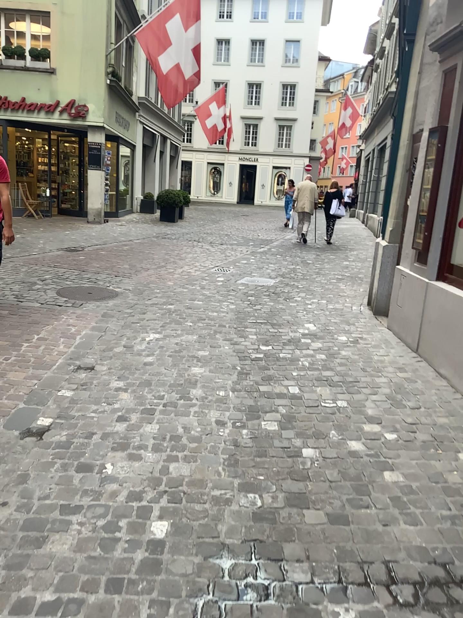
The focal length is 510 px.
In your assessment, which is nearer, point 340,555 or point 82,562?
point 82,562

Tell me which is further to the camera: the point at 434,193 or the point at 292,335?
the point at 292,335

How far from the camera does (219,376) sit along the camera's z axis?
12.3 ft

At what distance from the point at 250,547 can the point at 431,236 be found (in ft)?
10.4

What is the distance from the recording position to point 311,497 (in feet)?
7.66

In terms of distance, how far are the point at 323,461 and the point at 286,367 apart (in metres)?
1.37

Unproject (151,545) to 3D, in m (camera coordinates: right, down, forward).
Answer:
(-0.30, 0.94, 1.98)

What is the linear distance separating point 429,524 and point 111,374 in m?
2.32

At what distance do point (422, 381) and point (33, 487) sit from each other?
276cm

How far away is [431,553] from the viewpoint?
2.01 metres

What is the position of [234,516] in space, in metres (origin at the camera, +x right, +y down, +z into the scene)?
(0.01, 0.91, 2.18)

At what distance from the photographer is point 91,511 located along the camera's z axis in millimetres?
2160

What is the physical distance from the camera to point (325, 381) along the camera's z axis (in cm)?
372

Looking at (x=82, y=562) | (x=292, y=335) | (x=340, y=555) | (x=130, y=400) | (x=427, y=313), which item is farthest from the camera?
(x=292, y=335)

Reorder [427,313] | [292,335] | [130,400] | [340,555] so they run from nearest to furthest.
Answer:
[340,555] → [130,400] → [427,313] → [292,335]

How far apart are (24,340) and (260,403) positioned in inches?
82.1

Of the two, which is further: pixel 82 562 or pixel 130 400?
pixel 130 400

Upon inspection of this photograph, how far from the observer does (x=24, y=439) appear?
9.02 feet

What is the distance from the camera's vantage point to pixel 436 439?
9.58 ft

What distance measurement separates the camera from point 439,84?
169 inches

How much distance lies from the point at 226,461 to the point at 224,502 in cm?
35

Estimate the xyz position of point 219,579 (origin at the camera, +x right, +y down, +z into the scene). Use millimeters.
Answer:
(-40, 984, 1824)

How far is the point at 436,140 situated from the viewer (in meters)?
4.27
